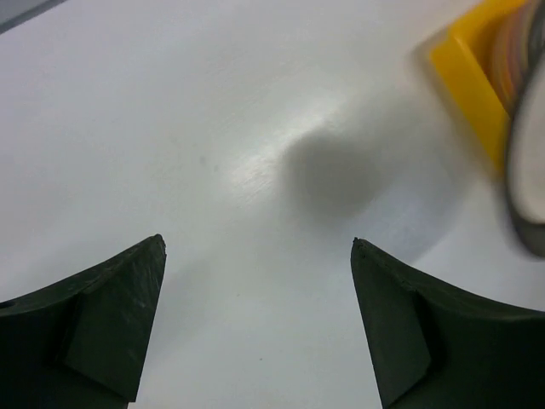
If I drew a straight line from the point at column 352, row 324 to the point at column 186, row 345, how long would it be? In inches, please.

7.9 inches

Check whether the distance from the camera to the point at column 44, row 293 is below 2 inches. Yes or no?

no

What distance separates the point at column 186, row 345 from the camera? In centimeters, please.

36.5 centimeters

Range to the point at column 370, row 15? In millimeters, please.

431 millimeters

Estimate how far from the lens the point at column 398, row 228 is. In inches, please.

17.1 inches

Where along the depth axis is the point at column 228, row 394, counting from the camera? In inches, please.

14.7 inches

